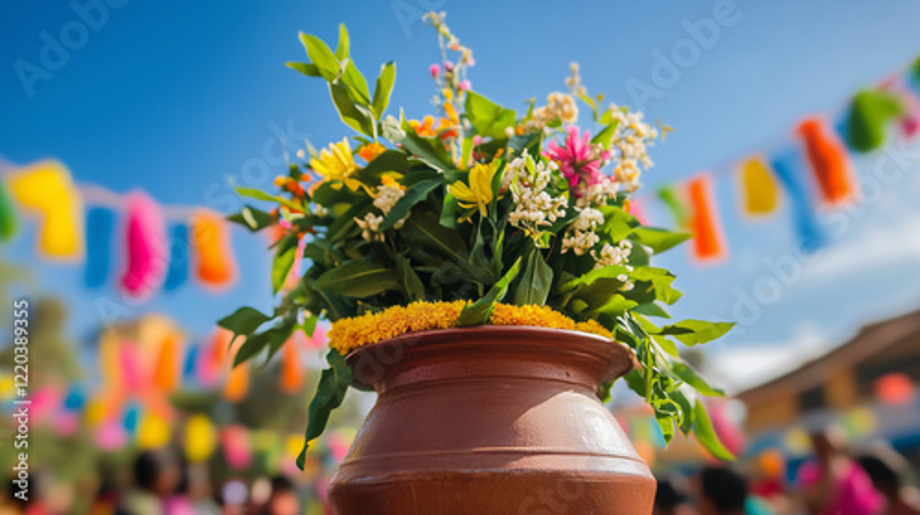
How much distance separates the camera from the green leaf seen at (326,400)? around 94.1 centimeters
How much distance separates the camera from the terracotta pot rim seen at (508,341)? around 87.3 centimeters
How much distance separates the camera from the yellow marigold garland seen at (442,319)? around 89.0 centimeters
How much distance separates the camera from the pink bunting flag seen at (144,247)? around 215.1 centimeters
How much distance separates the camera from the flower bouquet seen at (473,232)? around 95.0 centimeters
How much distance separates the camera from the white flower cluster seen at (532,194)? around 91.3 centimeters
